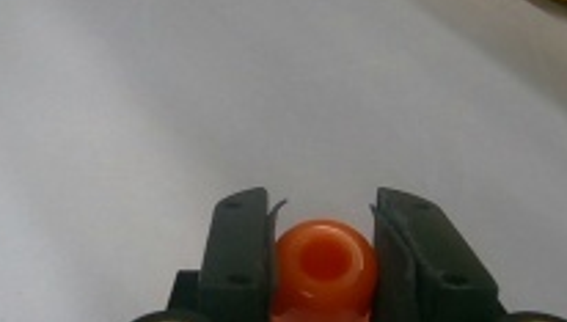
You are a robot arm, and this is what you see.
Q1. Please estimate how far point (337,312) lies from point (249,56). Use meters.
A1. 0.129 m

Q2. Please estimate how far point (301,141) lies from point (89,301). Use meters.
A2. 0.075 m

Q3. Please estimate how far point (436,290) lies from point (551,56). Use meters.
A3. 0.164 m

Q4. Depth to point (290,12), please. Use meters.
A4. 0.219 m

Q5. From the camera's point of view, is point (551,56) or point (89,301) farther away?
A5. point (551,56)

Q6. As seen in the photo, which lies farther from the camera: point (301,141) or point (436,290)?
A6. point (301,141)

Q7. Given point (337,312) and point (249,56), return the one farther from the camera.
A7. point (249,56)

